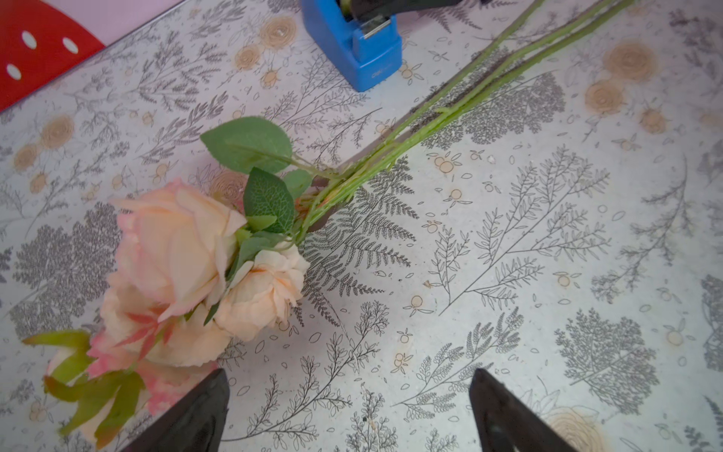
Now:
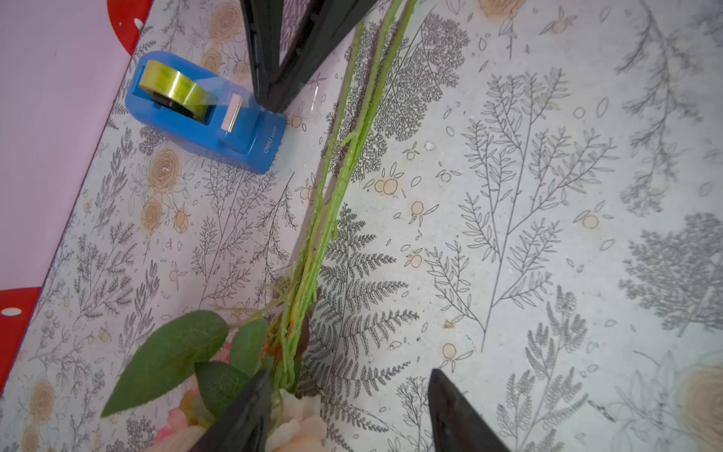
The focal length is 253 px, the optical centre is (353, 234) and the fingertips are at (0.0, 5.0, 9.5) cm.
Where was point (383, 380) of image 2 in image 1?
[356, 291]
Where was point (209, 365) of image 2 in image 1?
[265, 174]
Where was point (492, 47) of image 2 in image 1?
[576, 126]
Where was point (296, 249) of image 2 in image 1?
[349, 161]
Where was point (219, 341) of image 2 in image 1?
[278, 166]
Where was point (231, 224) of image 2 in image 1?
[309, 110]
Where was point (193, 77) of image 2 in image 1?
out of view
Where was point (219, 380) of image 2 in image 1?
[267, 189]
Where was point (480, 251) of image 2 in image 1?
[480, 251]
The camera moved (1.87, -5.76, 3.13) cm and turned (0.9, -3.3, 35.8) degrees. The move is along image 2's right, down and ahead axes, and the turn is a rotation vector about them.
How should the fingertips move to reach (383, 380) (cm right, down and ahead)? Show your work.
Match in image 1: (356, 291)
Lens distortion: small
Corrected for the turn = (356, 291) rotated by (-0.9, 3.3, -35.8) degrees = (404, 278)
Parallax in y = 278 - 380 = -102 px
Pixels from centre = 278 - 234 = 44 px
Depth = (focal length * move down - pixels from centre * move ahead) / parallax = (253 * (-5.76) - 44 * 3.13) / (-102) = (-1457.28 - 137.72) / (-102) = -1595 / (-102) = 15.6 cm
Right of the camera ≈ 1.9 cm
Down from the camera ≈ 8.4 cm
Offset = (right, down, depth) - fingertips = (1.9, 8.4, 15.6) - (0.0, 5.0, 9.5) = (1.9, 3.4, 6.1) cm
Would the fingertips close on that exact spot? no
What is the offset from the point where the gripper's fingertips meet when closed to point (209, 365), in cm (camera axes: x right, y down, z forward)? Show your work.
Match in image 1: (265, 174)
Lens distortion: small, but non-square pixels can throw off triangulation
Depth ≈ 12.7 cm
Right of the camera ≈ -7.2 cm
Down from the camera ≈ 6.1 cm
Offset = (right, down, depth) - fingertips = (-7.2, 6.1, 12.7) - (0.0, 5.0, 9.5) = (-7.2, 1.1, 3.2) cm
Would the fingertips close on that exact spot? no
